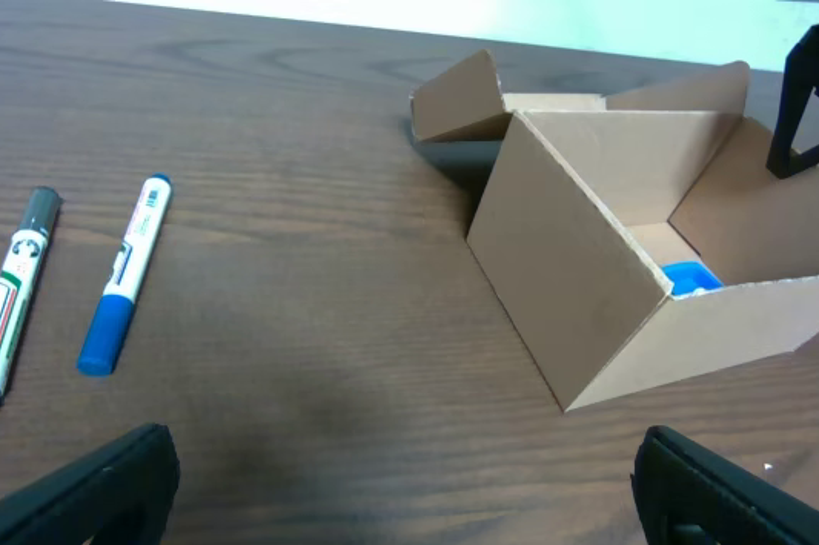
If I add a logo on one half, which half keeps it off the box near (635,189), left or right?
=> Left
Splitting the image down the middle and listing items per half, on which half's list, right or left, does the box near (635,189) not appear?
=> Left
